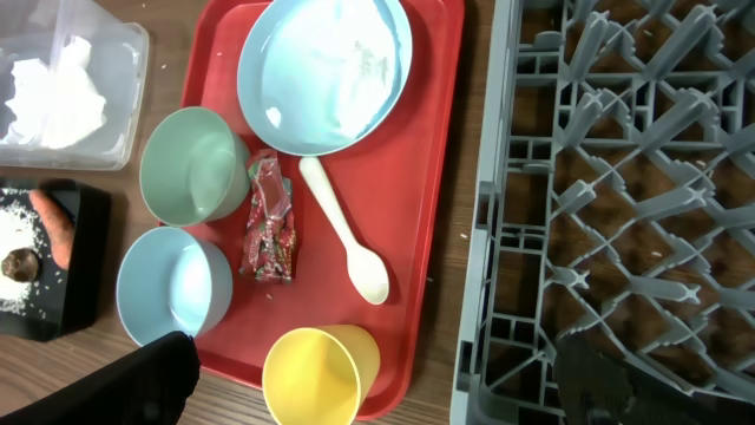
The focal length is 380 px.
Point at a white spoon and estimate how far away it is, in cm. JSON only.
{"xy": [368, 273], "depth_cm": 33.8}
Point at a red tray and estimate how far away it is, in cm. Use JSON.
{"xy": [383, 172], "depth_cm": 35.5}
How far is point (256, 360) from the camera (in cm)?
37.4
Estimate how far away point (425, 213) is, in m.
0.34
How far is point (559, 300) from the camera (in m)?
0.30
